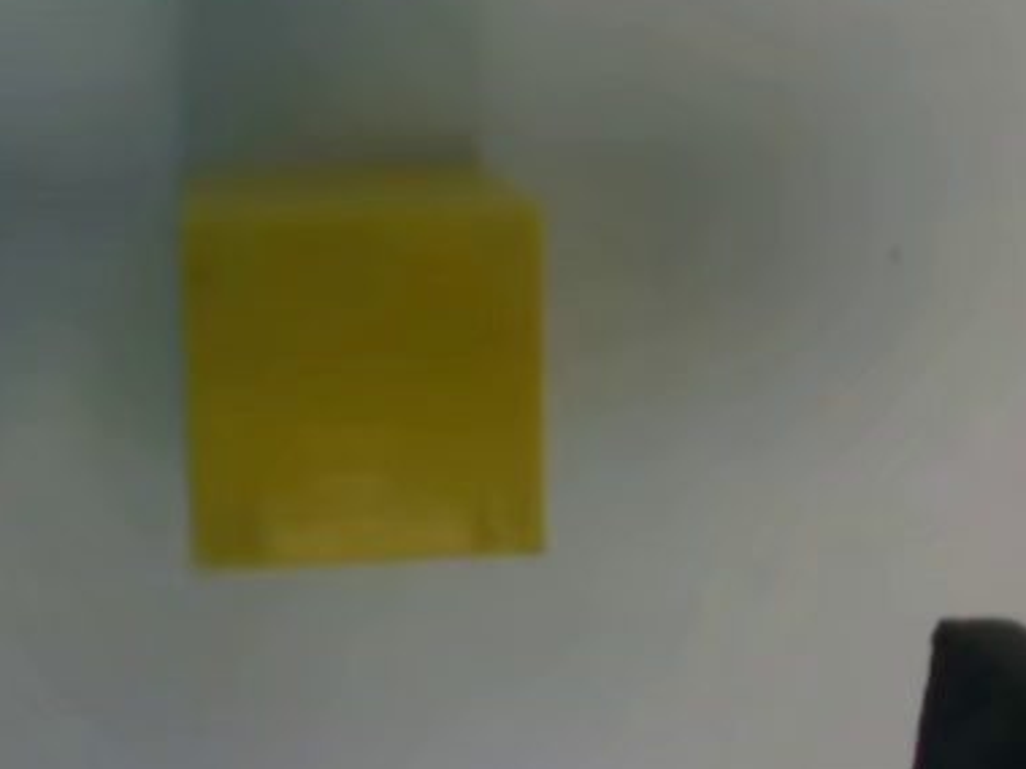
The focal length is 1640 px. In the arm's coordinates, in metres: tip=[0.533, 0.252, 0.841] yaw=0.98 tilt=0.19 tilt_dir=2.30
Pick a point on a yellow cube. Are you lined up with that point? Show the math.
Yellow cube: pixel (361, 307)
Where the gripper would land: (315, 442)
Gap right in the image ≈ 0.005 m
Gap up in the image ≈ 0.014 m
Image right, in the arm's axes = (cos(yaw), sin(yaw)) = (cos(0.98), sin(0.98)) = (0.557, 0.830)
Image up, in the arm's axes = (-sin(yaw), cos(yaw)) = (-0.830, 0.557)
Move = gap right × image right + gap up × image up = 0.005 × (0.557, 0.830) + 0.014 × (-0.830, 0.557) = (-0.009, 0.012) m
Target = tip + move = (0.533, 0.252) + (-0.009, 0.012) = (0.524, 0.264) m
Distance to move = √((-0.009)² + 0.012²) = 0.015 m
Lined up (within 0.02 m)? 0.015 < 0.02, so yes
